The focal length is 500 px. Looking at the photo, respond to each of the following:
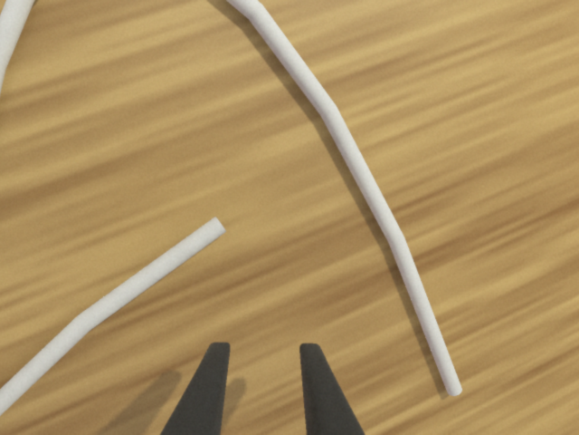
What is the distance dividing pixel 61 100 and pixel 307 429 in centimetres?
9.4

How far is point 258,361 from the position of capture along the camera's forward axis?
0.488 ft

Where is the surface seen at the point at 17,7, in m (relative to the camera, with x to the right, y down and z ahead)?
(-0.061, -0.047, 0.110)

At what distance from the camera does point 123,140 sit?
0.414 ft

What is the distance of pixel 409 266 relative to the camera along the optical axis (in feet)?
0.50

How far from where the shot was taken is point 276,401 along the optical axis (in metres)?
0.15

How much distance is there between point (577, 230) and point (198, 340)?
0.13 metres

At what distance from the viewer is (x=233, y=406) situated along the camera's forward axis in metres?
0.15

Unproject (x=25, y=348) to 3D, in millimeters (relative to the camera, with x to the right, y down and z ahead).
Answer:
(-69, 34, 129)

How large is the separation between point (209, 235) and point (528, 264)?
11.0cm

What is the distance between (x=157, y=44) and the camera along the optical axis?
124 mm

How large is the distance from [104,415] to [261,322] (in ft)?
0.17

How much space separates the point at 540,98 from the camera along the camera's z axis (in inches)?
6.29

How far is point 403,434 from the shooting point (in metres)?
0.17

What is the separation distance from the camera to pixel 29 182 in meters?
0.12

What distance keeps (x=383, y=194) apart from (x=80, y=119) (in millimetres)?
86

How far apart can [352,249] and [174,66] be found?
72 millimetres

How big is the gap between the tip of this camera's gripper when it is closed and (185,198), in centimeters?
4.4

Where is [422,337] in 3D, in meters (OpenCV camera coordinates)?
(0.043, 0.039, 0.164)
